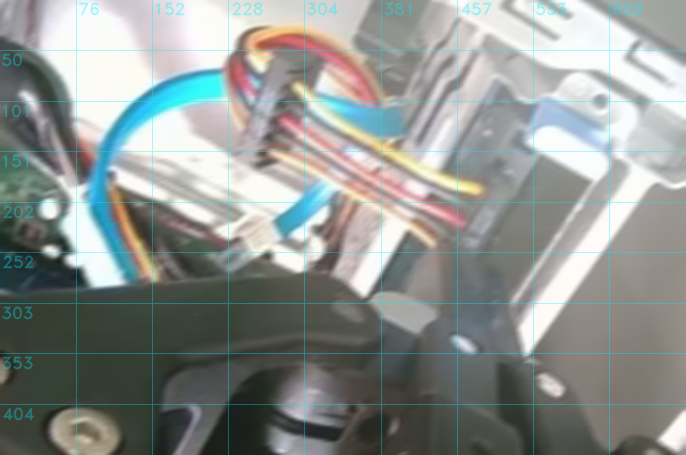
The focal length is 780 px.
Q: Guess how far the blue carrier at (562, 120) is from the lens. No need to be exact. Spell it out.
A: One hundred fifty-three millimetres
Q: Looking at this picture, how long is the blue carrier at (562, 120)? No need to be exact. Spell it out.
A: Eighteen millimetres
